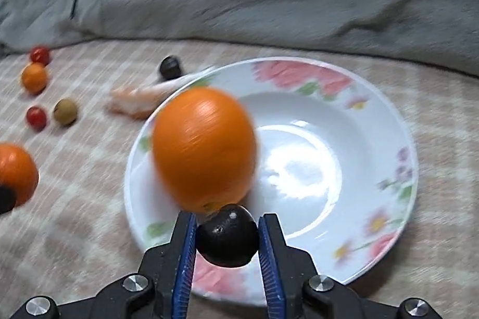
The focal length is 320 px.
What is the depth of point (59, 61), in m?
0.38
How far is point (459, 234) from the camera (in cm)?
15.5
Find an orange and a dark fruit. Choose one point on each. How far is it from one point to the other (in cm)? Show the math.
Orange: at (204, 149), depth ≈ 16.0 cm
Dark fruit: at (227, 234), depth ≈ 11.1 cm
Difference across the image ≈ 3.1 cm
Depth difference = 16.0 - 11.1 = 4.9 cm
Total distance = √(difference across the image² + depth difference²) = √(3.1² + 4.9²) = 5.8 cm
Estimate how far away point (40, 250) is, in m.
0.20
